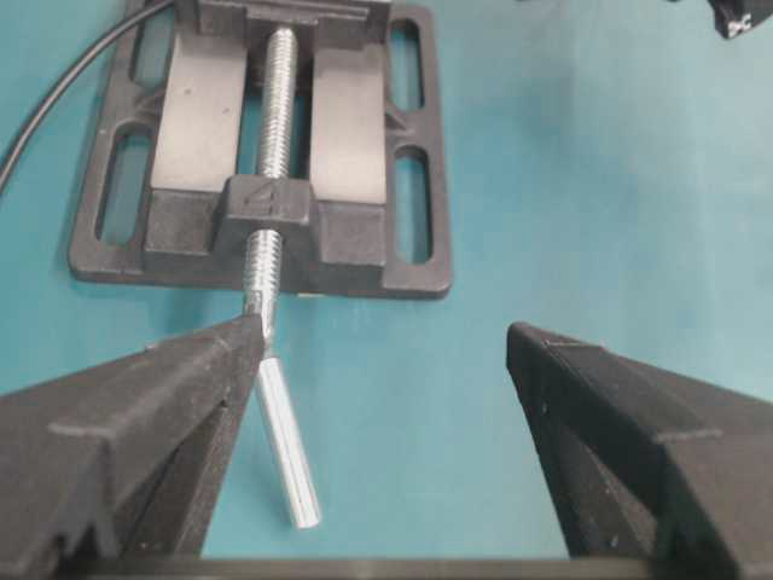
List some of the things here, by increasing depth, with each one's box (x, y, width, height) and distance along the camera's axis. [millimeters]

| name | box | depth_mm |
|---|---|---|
| silver metal rod | [244, 28, 77, 500] | 280 |
| gray metal vise | [69, 0, 383, 298] | 308 |

